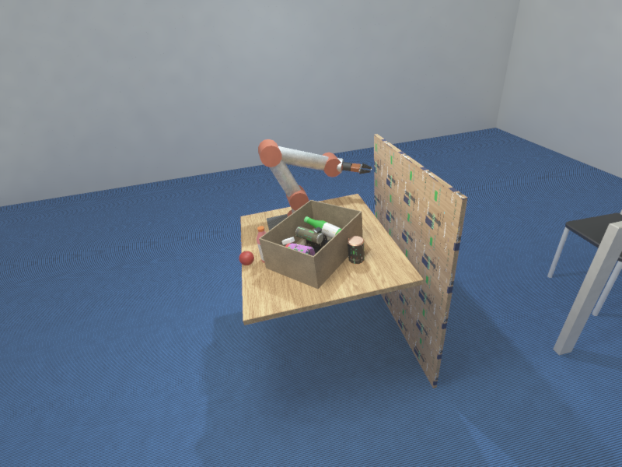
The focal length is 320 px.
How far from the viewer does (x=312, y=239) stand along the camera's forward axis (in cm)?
152.0

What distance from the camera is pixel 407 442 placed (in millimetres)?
1576

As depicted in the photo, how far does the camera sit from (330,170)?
72.70 inches

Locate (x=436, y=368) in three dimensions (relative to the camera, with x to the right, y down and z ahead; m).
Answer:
(0.656, 0.705, 1.688)

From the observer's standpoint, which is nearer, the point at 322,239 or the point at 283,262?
the point at 283,262

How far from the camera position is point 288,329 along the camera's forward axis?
2.251 meters

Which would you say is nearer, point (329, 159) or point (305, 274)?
point (305, 274)

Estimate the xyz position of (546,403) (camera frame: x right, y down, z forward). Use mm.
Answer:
(1203, 869, 1652)

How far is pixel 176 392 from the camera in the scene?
1.944 meters

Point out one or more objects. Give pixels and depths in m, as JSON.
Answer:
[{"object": "can", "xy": [356, 250], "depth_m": 1.428}, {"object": "bottle", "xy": [324, 226], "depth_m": 1.546}]

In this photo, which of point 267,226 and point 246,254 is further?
point 267,226

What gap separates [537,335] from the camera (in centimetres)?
198.5

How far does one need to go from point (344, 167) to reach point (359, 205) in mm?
246

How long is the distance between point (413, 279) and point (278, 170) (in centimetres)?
85.1

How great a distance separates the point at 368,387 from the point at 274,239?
103.0cm

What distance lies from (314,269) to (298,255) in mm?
89

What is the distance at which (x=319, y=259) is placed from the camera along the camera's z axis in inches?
51.94

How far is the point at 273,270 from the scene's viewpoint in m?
1.500
